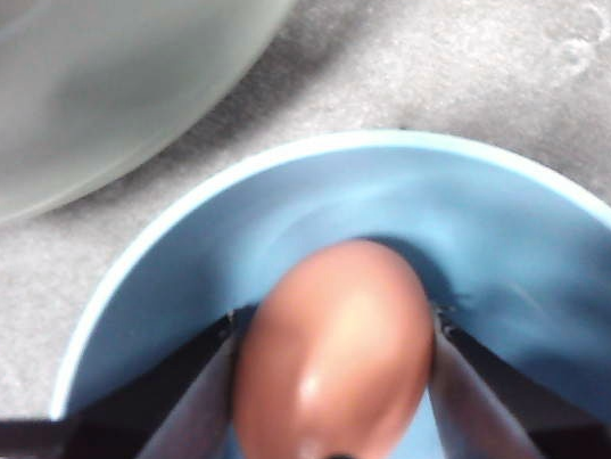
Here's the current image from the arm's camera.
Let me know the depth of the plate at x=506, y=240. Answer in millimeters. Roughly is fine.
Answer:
112 mm
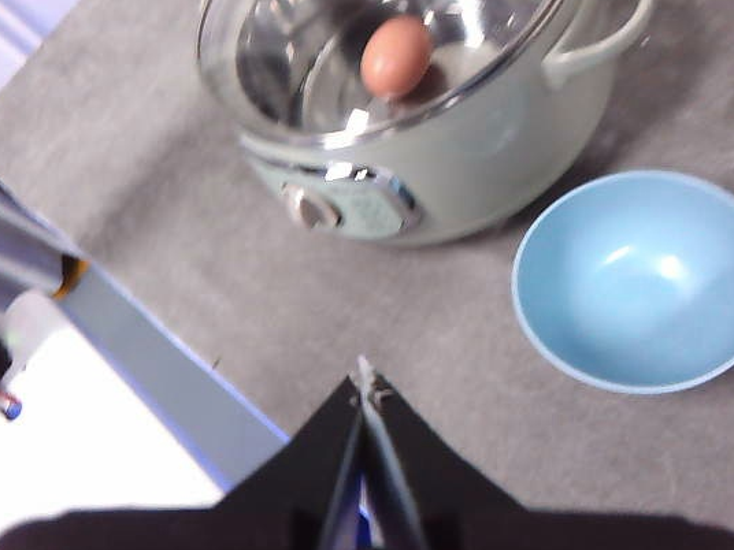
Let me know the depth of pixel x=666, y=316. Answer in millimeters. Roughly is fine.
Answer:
337 mm
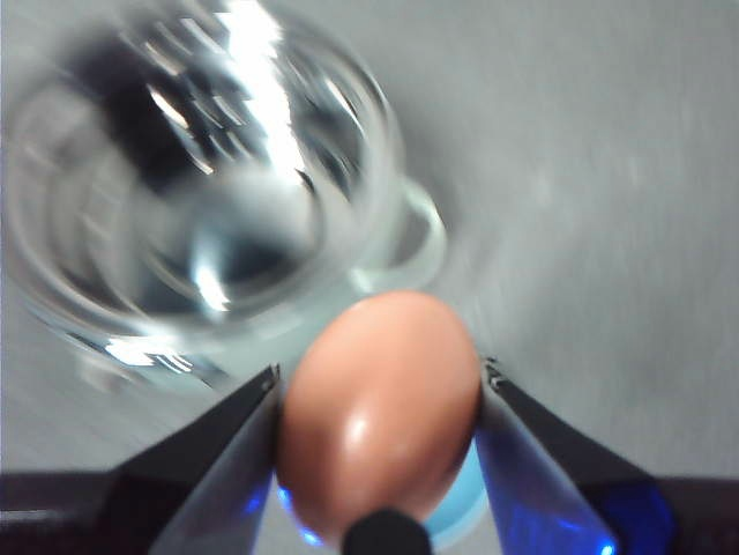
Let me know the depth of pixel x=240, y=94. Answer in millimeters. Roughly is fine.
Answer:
369 mm
